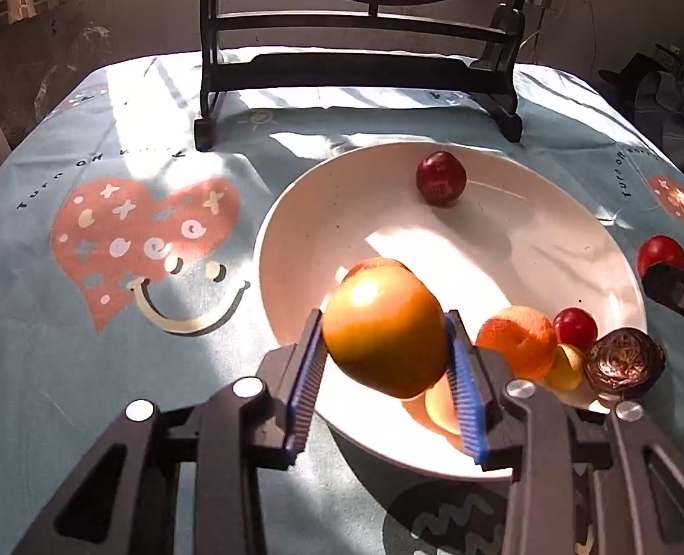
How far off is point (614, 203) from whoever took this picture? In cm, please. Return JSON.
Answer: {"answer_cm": 30.1}
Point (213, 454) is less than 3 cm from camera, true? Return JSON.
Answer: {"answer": false}
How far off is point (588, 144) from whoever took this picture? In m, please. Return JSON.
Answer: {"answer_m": 0.372}
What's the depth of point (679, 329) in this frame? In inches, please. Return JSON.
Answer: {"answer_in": 8.4}
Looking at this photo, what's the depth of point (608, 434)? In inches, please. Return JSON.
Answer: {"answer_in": 2.5}
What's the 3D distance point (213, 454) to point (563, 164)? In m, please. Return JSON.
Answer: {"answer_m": 0.420}
